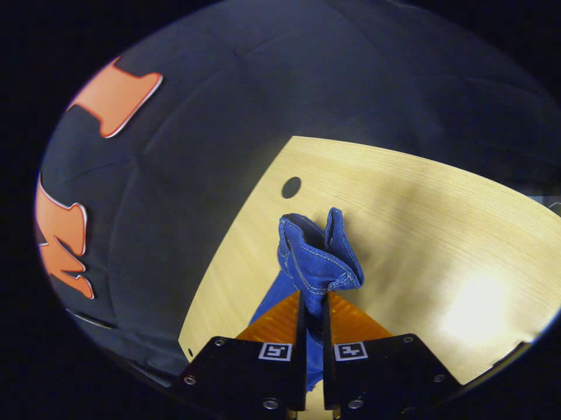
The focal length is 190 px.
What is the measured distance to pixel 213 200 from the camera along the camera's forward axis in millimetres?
461

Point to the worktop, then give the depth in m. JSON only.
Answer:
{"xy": [431, 234], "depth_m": 0.181}

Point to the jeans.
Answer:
(317, 256)

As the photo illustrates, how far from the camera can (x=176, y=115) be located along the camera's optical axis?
296mm

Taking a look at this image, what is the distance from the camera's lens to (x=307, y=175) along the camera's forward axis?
1.309 ft

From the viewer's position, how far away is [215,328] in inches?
15.89

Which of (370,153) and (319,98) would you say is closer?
(370,153)

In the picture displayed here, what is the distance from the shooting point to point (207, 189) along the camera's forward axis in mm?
436

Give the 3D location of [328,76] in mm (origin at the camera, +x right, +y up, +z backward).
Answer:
(112, 424, -381)

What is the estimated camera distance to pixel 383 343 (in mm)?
53

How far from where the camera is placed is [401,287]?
178 mm

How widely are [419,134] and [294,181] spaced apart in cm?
49.2

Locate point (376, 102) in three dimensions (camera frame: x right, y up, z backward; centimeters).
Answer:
(26.9, 37.1, -41.8)

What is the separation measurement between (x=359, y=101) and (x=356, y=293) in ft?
1.82

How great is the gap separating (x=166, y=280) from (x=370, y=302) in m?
0.54

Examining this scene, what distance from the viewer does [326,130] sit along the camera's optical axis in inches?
20.26

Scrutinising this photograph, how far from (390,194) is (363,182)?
0.187 feet

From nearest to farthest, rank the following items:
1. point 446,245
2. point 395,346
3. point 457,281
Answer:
point 395,346
point 457,281
point 446,245

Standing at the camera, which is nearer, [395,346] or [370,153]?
[395,346]
